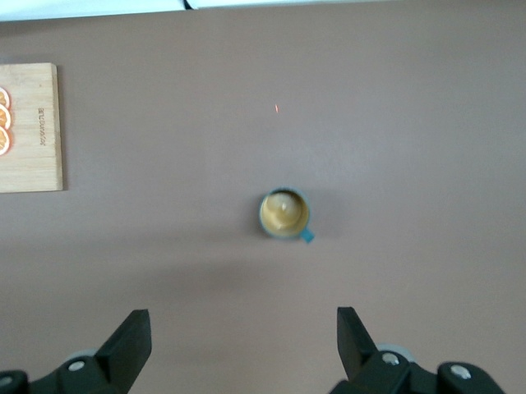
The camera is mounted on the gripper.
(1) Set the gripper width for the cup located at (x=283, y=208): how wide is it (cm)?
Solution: 9.3 cm, roughly.
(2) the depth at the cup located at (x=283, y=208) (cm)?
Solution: Roughly 59.2 cm from the viewpoint.
